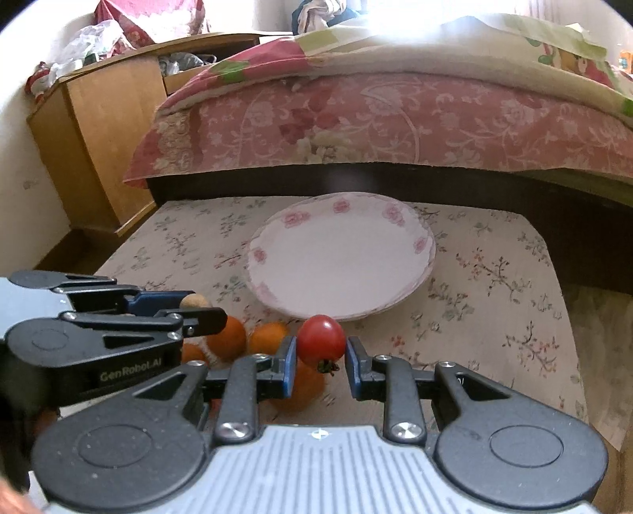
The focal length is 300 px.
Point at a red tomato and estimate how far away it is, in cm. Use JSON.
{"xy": [321, 340], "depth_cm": 13.7}
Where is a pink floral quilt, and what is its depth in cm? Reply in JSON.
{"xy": [376, 119], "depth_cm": 31.4}
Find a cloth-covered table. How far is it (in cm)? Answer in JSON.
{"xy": [495, 284], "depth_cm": 24.5}
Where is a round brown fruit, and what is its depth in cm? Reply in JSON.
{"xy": [194, 300], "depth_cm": 19.1}
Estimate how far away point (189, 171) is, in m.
0.424
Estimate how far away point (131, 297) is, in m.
0.170
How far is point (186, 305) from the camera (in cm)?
18.9
